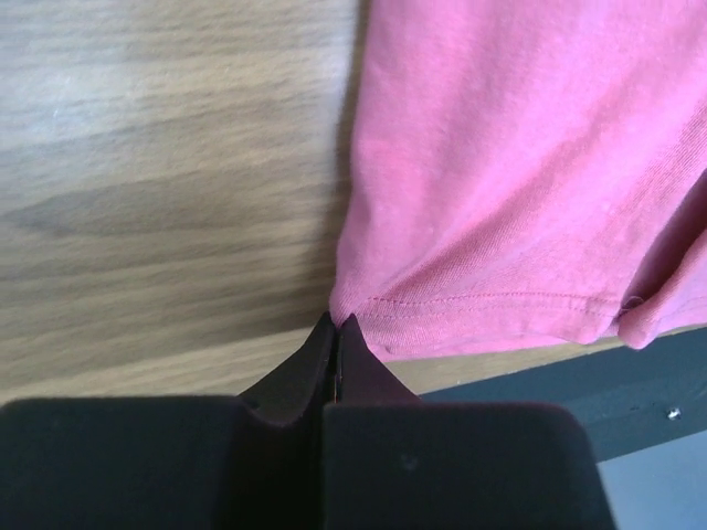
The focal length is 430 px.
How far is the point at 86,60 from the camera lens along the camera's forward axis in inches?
3.62

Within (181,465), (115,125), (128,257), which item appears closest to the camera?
(181,465)

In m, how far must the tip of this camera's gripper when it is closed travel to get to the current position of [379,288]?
0.02

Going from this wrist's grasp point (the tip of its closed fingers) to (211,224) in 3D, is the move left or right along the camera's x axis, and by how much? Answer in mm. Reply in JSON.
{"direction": "left", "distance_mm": 35}

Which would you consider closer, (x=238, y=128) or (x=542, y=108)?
(x=238, y=128)

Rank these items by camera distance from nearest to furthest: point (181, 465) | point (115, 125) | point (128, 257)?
1. point (181, 465)
2. point (115, 125)
3. point (128, 257)

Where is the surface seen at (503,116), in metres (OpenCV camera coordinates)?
(0.043, -0.046, 0.127)

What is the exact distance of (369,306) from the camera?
0.498 ft

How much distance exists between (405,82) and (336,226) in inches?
1.80

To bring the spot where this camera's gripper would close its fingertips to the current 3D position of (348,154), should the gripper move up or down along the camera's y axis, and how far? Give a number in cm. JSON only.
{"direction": "up", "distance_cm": 4.9}

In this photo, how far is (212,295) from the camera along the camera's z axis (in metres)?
0.14

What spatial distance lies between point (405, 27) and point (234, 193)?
0.201ft

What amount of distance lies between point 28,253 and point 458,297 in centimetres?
13.7

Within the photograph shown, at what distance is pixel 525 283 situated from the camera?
17.2 cm

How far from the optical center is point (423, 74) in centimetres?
11.5

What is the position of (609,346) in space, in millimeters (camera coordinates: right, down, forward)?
(132, 39, 223)

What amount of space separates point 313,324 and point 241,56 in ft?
0.29

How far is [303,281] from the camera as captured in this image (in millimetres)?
143

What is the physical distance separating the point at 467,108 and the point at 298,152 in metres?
0.05

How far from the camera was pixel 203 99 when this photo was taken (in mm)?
103

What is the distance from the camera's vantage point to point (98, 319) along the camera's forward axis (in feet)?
0.43

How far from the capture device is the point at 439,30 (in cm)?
10.9

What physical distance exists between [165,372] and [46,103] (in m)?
0.09

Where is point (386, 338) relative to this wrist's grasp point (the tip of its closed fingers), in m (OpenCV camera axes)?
(0.017, 0.009, 0.012)

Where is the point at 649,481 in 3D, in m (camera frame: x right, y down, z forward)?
(0.254, 0.183, 0.372)

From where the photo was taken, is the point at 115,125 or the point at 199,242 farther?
the point at 199,242
